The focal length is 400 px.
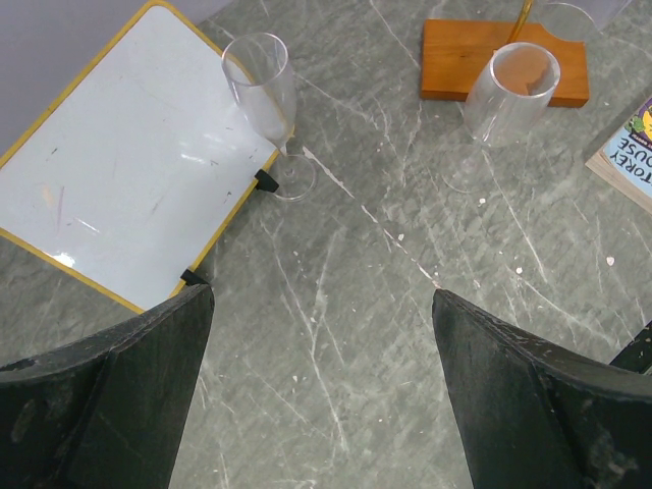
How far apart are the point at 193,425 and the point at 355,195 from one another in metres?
0.325

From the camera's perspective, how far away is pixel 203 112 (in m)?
0.459

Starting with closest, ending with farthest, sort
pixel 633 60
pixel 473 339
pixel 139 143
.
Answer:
pixel 473 339 < pixel 139 143 < pixel 633 60

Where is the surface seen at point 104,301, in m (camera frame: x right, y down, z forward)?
(-0.268, 0.065, 0.481)

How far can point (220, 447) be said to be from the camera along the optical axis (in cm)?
42.6

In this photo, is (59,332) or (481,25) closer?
(59,332)

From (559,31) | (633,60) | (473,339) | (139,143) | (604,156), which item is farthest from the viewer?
(633,60)

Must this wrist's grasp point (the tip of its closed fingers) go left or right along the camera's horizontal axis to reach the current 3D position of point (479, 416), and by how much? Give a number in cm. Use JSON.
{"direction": "right", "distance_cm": 3.9}

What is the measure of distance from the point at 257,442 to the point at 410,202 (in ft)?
1.074

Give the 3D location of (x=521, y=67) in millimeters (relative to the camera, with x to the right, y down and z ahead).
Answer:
(177, -162, 356)

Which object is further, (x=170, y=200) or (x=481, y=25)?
(x=481, y=25)

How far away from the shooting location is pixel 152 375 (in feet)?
0.328

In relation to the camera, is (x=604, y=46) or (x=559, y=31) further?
(x=604, y=46)

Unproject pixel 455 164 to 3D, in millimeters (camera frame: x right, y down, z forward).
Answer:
(167, -105, 507)

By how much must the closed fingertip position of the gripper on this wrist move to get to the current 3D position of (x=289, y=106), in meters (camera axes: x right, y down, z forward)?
(-0.033, -0.145, 0.209)

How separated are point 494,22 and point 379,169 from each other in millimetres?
269

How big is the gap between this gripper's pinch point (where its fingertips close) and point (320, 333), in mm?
316

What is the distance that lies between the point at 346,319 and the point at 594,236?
1.017 feet

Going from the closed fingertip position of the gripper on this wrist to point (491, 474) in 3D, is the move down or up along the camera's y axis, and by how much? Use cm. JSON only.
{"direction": "down", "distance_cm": 3.6}

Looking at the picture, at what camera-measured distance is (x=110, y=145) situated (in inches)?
16.44

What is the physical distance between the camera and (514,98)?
1.074 feet

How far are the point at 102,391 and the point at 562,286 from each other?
49.2 cm

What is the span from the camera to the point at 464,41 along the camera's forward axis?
1.765ft

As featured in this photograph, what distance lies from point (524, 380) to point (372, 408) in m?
0.379

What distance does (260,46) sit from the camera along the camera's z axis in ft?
1.082

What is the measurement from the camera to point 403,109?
21.04 inches

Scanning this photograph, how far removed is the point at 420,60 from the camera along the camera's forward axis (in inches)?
21.90
